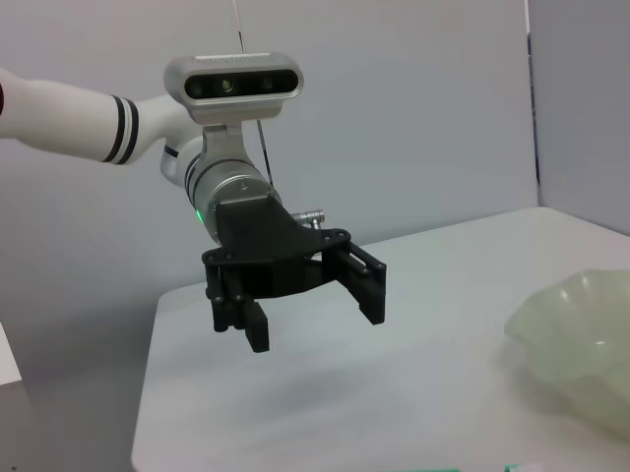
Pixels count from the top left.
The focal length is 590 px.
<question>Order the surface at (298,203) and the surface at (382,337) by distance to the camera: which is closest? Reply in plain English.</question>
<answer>The nearer to the camera, of the surface at (298,203) and the surface at (382,337), is the surface at (382,337).</answer>
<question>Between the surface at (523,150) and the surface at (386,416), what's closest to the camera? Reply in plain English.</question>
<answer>From the camera's viewpoint, the closer of the surface at (523,150) and the surface at (386,416) is the surface at (386,416).</answer>
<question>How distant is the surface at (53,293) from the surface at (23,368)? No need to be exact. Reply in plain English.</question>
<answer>Measured point to point, the surface at (23,368) and the surface at (53,293) are 13 centimeters apart.</answer>
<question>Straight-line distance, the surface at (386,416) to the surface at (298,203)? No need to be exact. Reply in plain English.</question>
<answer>The estimated distance from the surface at (298,203) to the surface at (386,416) is 46 centimeters.</answer>
